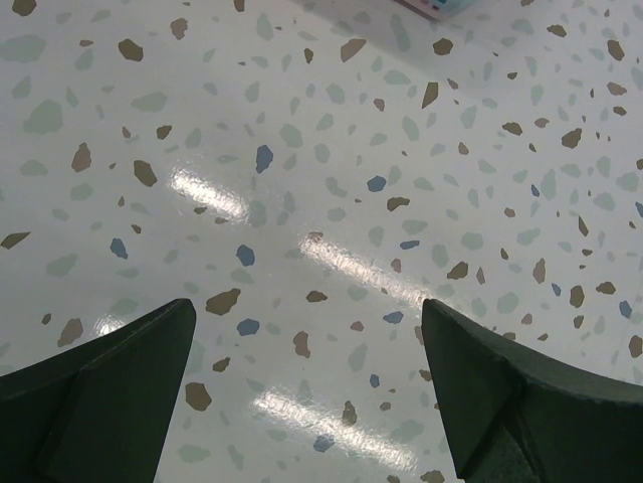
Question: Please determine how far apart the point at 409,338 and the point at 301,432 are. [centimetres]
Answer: About 10.4cm, straight-line.

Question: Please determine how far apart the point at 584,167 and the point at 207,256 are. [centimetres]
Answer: About 32.8cm, straight-line.

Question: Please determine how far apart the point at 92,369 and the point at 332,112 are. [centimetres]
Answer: About 26.3cm, straight-line.

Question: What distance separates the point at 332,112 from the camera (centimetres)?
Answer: 30.6cm from the camera.

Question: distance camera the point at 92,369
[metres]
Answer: About 0.083m from the camera.

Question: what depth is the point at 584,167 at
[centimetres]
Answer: Maybe 34.2cm.

